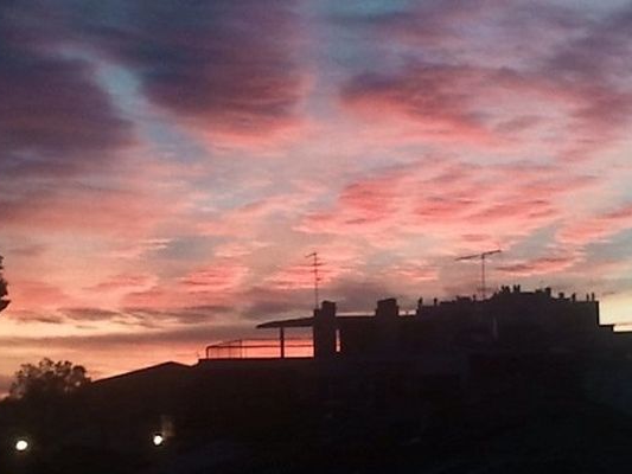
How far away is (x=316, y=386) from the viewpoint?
52063 millimetres

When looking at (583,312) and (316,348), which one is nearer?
(316,348)

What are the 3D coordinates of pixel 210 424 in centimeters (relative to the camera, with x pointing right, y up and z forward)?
(-332, -591, 4827)

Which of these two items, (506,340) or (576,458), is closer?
(576,458)

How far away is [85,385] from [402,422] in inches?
1208

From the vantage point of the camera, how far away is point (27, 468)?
46.0 metres

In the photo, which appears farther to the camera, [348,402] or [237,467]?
[348,402]

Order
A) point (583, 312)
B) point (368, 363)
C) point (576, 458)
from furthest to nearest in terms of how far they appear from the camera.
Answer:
1. point (583, 312)
2. point (368, 363)
3. point (576, 458)

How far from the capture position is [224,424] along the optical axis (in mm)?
47484

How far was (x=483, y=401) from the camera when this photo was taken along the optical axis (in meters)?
39.4

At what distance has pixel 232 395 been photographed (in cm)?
5023

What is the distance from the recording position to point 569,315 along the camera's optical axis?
6576 centimetres

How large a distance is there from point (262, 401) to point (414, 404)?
5.06m

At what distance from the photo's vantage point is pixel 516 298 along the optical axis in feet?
217

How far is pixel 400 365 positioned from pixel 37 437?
40.9 ft

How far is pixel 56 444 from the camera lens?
167 ft

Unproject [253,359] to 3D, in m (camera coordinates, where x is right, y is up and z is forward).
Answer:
(-2.24, -4.38, 54.76)

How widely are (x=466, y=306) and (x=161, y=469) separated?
914 inches

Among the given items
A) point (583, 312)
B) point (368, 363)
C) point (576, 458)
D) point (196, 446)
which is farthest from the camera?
point (583, 312)

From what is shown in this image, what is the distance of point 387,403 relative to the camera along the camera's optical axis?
1905 inches

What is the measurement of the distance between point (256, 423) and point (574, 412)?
1256cm

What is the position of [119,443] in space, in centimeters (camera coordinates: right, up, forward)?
(-660, -694, 5147)

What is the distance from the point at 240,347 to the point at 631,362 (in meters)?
15.9
